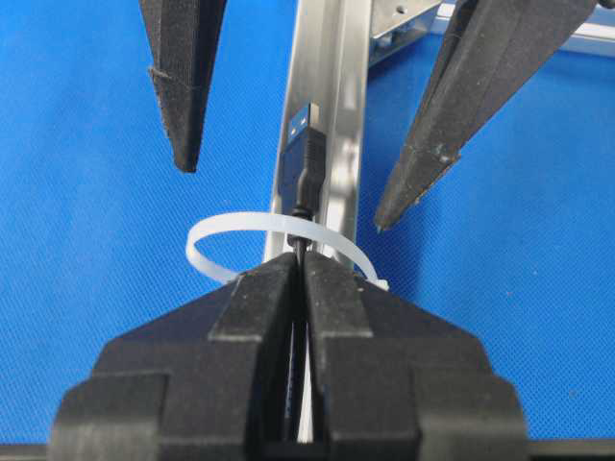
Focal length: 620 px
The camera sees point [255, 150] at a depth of 24.8 cm.
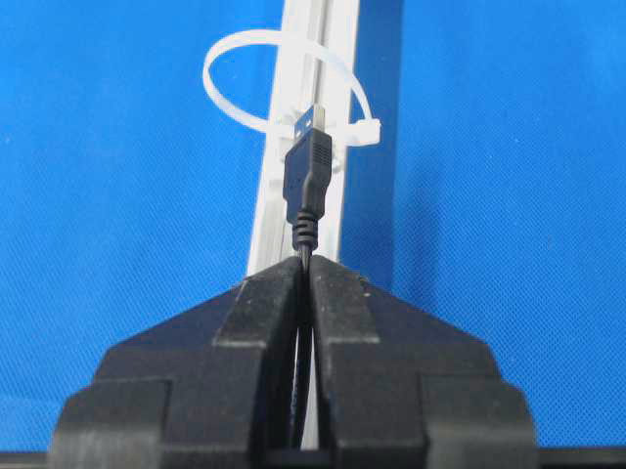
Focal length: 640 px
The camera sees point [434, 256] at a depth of 24.0 cm.
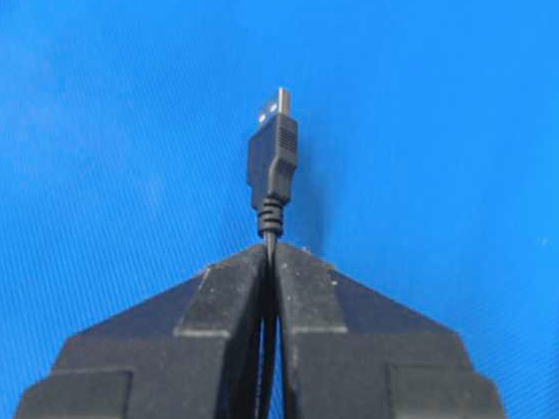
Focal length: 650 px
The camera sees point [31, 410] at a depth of 7.8 cm.
